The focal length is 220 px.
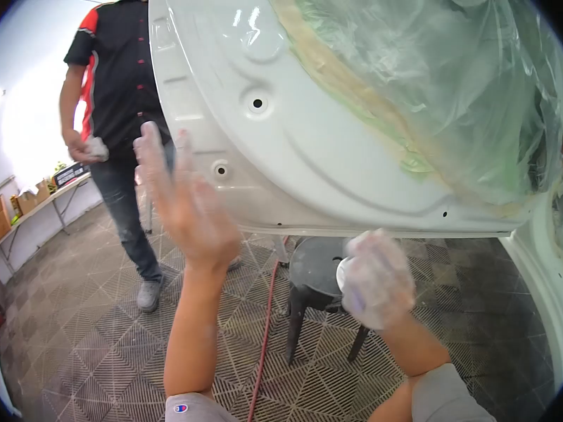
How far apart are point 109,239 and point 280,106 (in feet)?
6.13

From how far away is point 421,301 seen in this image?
898mm

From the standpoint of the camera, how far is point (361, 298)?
165 mm

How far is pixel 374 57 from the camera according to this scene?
0.424 ft

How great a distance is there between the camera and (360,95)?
0.16m

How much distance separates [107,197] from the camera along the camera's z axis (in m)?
0.57

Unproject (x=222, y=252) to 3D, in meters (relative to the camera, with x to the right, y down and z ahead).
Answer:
(-0.057, 0.040, 0.201)

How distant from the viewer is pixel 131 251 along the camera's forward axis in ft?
2.58

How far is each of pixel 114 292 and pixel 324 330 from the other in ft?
3.73

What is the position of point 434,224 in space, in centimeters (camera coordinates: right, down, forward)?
(21.3, 1.7, 24.4)

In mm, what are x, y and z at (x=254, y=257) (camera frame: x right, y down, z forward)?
(-156, 274, 1247)

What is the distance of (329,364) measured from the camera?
67.6 centimetres

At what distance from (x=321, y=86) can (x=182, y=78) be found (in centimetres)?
16.2

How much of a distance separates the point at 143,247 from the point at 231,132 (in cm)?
81.3

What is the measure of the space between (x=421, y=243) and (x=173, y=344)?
1.66 m

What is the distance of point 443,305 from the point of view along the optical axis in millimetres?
862

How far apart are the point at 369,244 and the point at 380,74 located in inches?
5.73

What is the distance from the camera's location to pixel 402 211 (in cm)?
23.4
